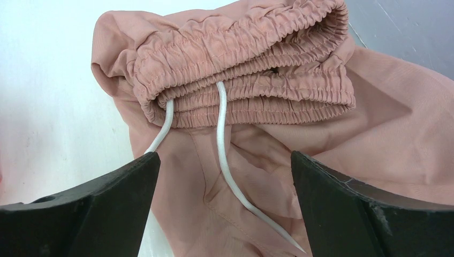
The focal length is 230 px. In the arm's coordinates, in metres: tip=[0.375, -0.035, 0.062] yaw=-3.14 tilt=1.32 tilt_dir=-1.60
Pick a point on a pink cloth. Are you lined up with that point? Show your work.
Pink cloth: pixel (330, 100)
Spot straight below the gripper: (222, 157)
Gap right in the picture ≈ 0.074 m
Gap up in the picture ≈ 0.039 m
Picture right, in the arm's axes = (cos(yaw), sin(yaw)) = (cos(-3.14), sin(-3.14)) = (-1.000, -0.002)
Picture up, in the arm's axes = (-sin(yaw), cos(yaw)) = (0.002, -1.000)
Move = gap right * picture right + gap up * picture up = 0.074 * (-1.000, -0.002) + 0.039 * (0.002, -1.000) = (-0.074, -0.039) m
Target = tip + move = (0.375, -0.035) + (-0.074, -0.039) = (0.301, -0.074) m
Length of the move = sqrt((-0.074)^2 + (-0.039)^2) = 0.084 m
Lined up (within 0.02 m)? 0.084 >= 0.02, so no
